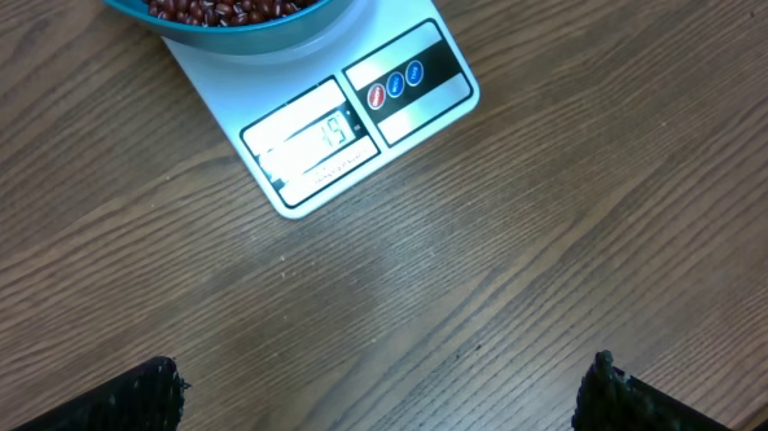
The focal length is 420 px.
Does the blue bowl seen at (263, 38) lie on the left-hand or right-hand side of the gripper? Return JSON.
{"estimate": "left"}
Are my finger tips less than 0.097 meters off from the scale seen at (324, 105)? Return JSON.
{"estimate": false}
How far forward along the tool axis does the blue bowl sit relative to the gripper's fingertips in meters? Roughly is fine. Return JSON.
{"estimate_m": 0.15}
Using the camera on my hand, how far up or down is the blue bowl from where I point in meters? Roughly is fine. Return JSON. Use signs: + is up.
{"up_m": 0.07}
